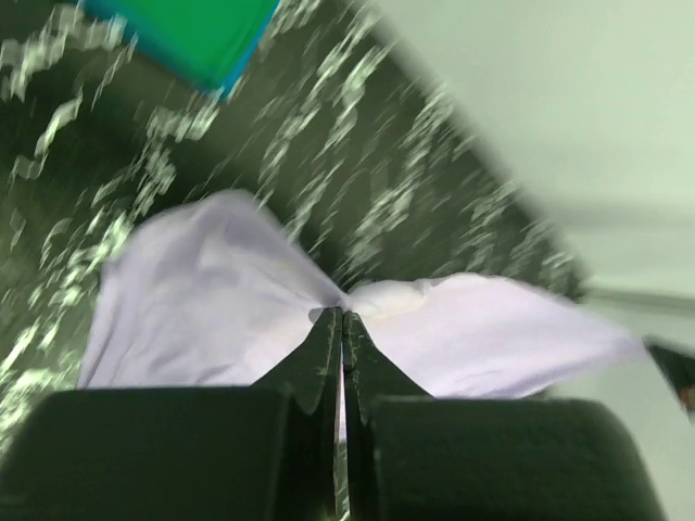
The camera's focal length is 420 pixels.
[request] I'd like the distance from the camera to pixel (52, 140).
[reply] about 14.3 in
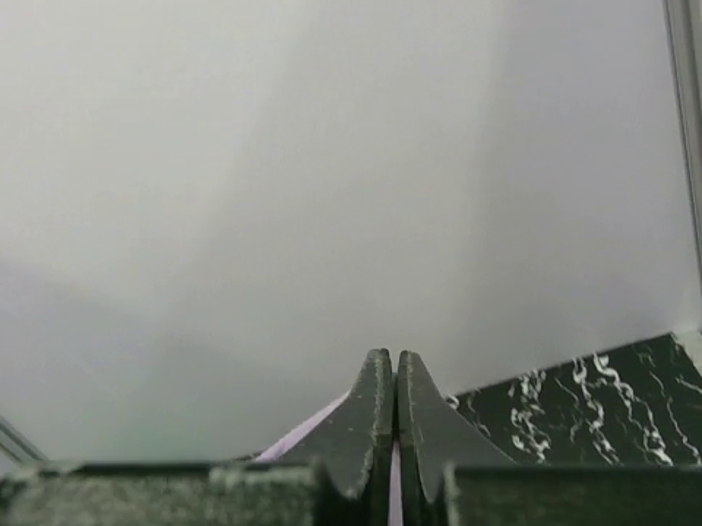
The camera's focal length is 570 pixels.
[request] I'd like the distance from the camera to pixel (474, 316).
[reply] about 34.4 in
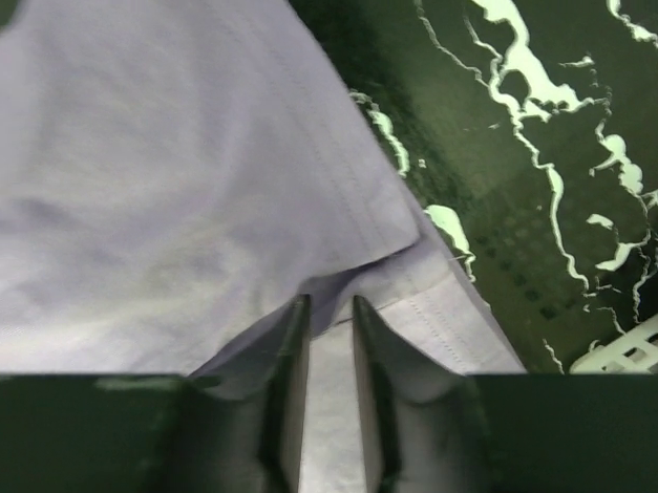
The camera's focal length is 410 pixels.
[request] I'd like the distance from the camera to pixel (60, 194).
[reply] about 5.5 in
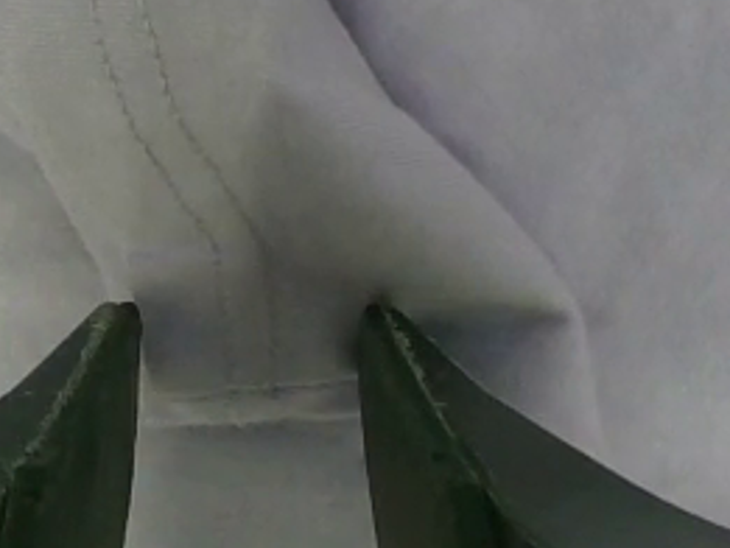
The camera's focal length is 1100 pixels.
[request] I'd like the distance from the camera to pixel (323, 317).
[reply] about 6.0 in
